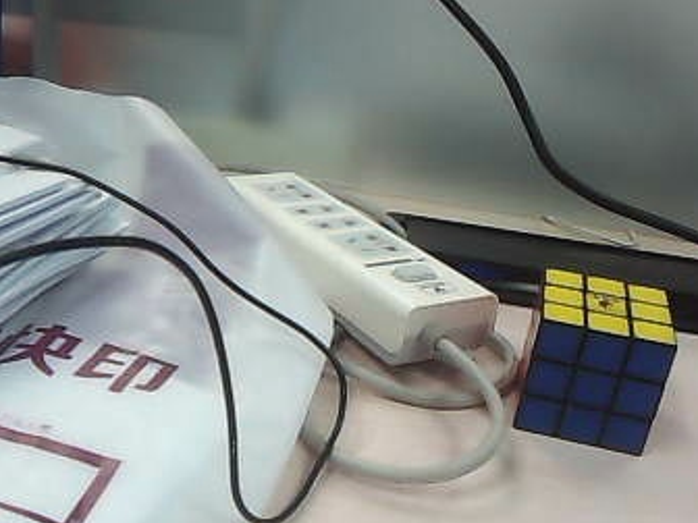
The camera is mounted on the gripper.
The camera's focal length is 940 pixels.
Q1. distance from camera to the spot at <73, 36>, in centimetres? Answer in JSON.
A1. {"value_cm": 66.2}

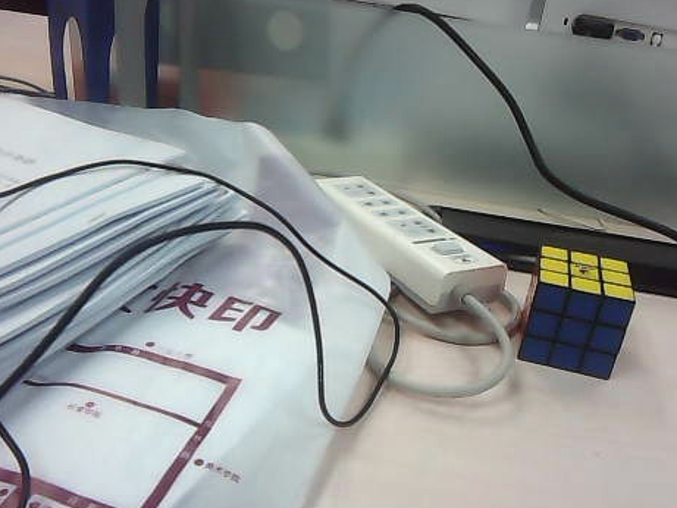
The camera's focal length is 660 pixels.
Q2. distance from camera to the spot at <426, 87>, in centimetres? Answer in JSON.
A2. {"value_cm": 63.7}

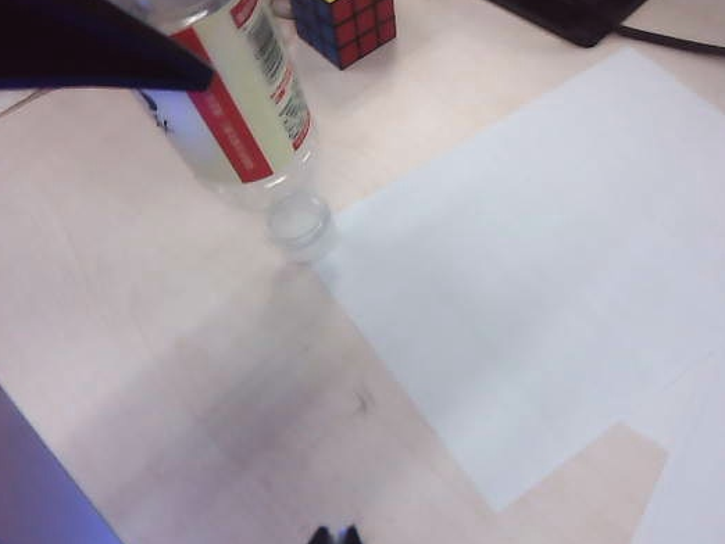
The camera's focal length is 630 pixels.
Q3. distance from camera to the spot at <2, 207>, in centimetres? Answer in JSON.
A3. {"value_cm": 45.5}

